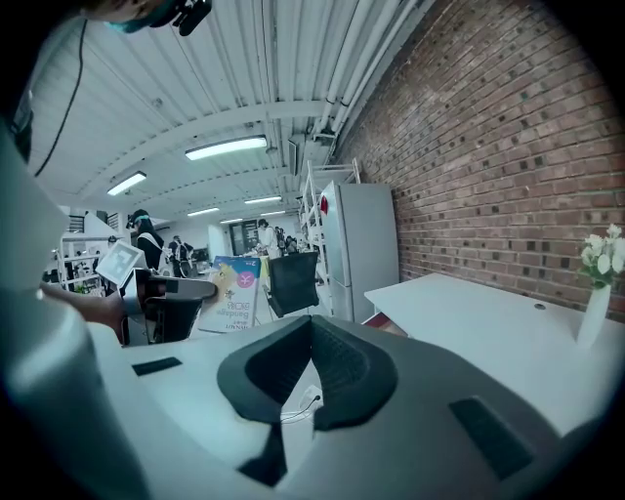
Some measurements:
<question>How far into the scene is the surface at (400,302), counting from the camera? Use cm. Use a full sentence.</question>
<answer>From the lens, the surface at (400,302) is about 64.6cm away.</answer>
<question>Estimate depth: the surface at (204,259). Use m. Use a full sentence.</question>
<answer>The distance from the camera to the surface at (204,259) is 3.732m.</answer>
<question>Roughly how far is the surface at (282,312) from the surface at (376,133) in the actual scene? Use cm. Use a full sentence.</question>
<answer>The estimated distance from the surface at (376,133) to the surface at (282,312) is 203.0cm.</answer>
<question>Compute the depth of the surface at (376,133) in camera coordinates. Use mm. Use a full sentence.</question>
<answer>The camera sees the surface at (376,133) at a depth of 1224mm.</answer>
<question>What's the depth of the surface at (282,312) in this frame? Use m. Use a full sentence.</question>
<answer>Seen from the camera, the surface at (282,312) lies at a depth of 1.334m.</answer>
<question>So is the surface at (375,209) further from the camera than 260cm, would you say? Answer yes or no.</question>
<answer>No</answer>
